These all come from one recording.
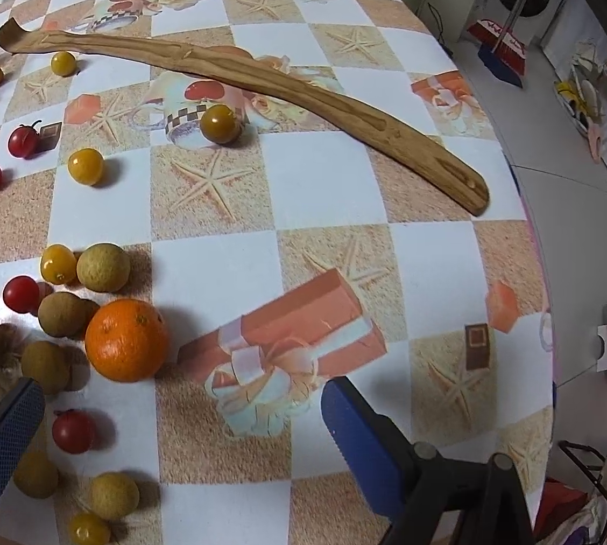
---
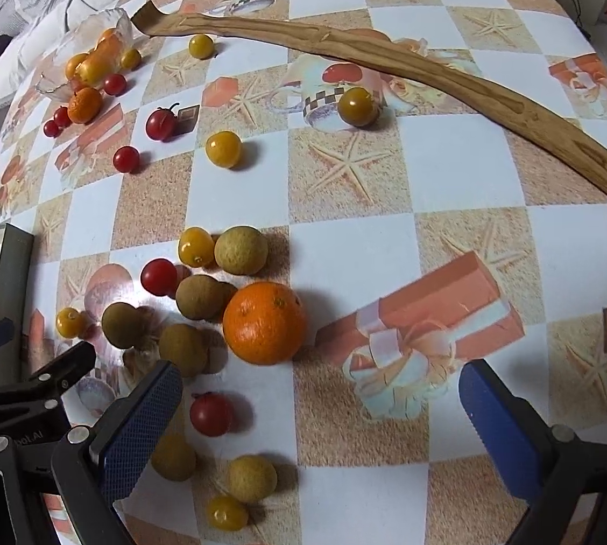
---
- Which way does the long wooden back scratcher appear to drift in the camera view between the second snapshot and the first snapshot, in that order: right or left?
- left
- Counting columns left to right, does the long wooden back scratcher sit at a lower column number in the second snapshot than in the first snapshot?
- no
